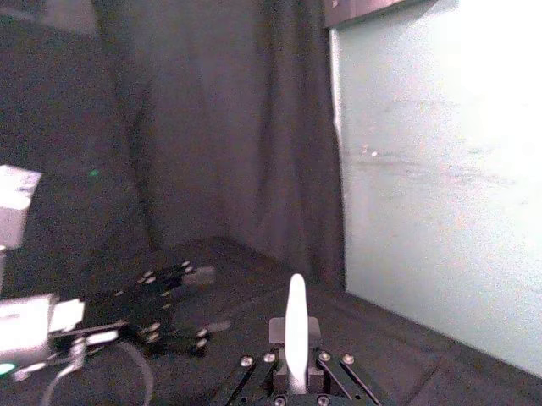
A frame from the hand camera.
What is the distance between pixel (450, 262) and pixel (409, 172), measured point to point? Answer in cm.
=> 21.1 cm
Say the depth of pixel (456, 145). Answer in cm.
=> 64.9 cm
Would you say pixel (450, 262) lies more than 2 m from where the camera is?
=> nope
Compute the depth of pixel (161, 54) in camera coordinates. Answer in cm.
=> 70.4 cm
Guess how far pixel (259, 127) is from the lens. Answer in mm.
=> 822 mm
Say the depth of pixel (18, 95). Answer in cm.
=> 60.6 cm
